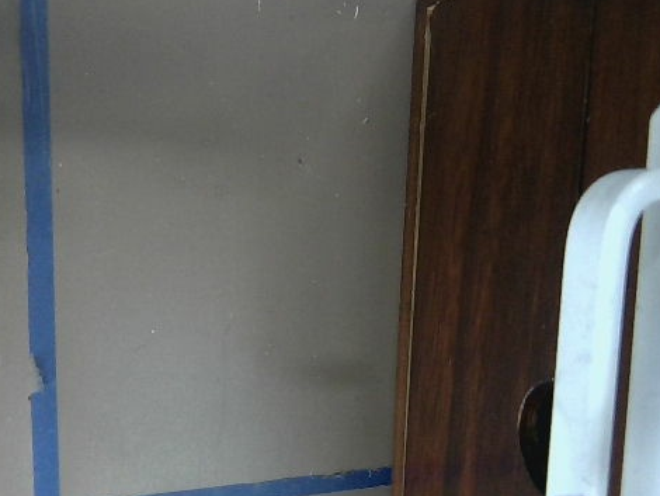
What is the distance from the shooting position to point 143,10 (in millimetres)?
262

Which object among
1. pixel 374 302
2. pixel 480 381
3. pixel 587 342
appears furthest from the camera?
pixel 374 302

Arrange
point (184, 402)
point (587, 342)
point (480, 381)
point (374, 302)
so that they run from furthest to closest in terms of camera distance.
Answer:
point (374, 302) → point (184, 402) → point (480, 381) → point (587, 342)

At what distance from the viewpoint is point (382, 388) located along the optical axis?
0.316 metres

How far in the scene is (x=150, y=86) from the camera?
26.6cm

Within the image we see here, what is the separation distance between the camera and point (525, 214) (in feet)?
0.741

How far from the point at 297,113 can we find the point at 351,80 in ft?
0.099

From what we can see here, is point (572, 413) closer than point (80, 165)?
Yes

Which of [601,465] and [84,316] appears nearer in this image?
[601,465]

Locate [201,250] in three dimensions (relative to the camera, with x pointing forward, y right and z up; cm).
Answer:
(27.9, -5.5, -0.1)

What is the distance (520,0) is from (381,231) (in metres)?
0.117

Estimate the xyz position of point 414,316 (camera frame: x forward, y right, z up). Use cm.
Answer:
(29.9, 3.9, -3.2)

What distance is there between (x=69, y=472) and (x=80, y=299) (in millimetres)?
74

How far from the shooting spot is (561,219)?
20.9 centimetres

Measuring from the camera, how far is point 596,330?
0.486 feet

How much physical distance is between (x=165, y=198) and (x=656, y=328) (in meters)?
0.189

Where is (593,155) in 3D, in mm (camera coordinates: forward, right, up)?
(196, 78, 27)

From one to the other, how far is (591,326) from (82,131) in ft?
0.665

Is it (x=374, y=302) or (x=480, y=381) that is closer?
(x=480, y=381)

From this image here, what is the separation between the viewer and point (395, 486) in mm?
316

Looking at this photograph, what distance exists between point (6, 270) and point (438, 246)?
0.177 metres

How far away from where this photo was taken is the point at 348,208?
301 millimetres

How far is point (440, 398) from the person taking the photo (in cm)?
27.8
